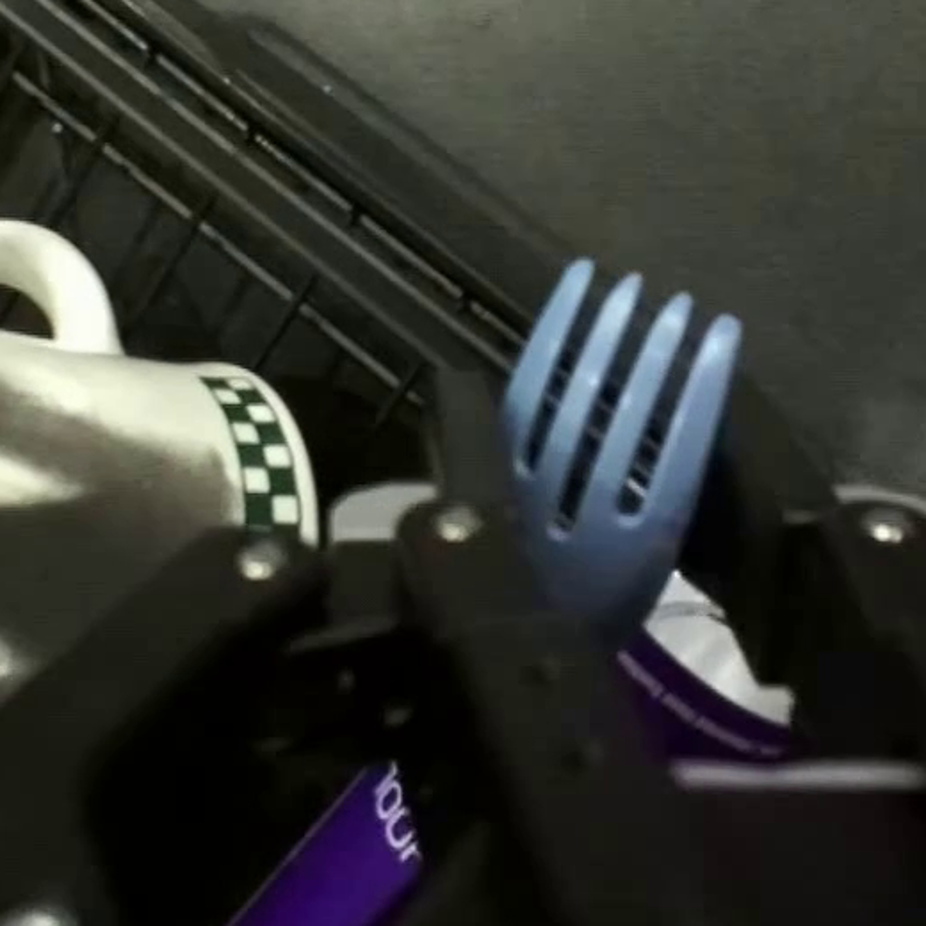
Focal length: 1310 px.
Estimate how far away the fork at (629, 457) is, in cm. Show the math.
Real size ≈ 2.5 cm
Endpoints: (503, 417), (701, 481)
Size in pixels = √((701 − 503)² + (481 − 417)²) = 208 px
Distance = focal length × real size ÷ size in pixels = 1310 × 2.5 ÷ 208 = 15.7 cm
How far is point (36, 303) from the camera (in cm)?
26.8
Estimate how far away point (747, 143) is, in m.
0.274
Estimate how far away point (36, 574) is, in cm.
20.8
